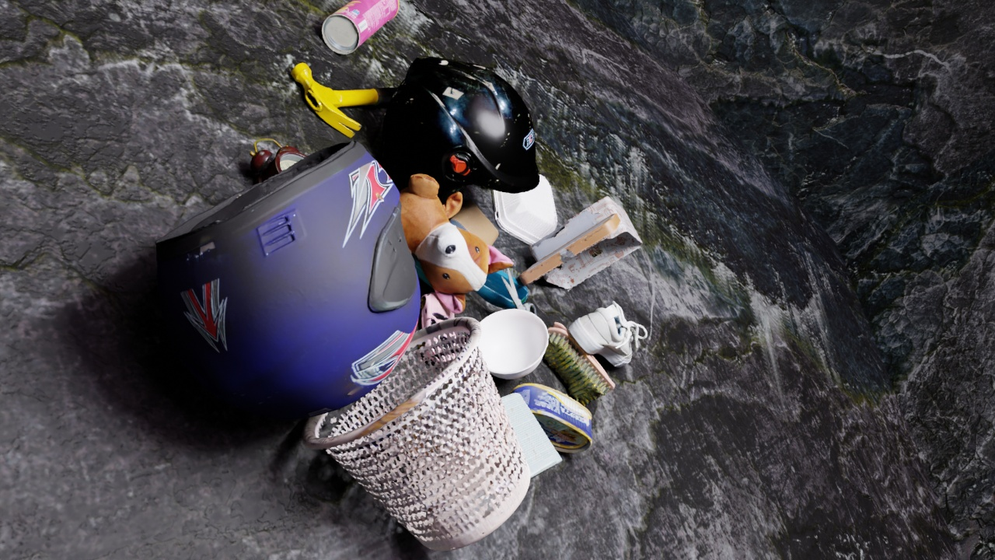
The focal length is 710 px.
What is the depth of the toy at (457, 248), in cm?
103.9
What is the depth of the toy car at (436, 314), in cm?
102.7
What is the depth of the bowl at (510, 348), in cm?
107.8
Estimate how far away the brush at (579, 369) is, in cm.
120.2
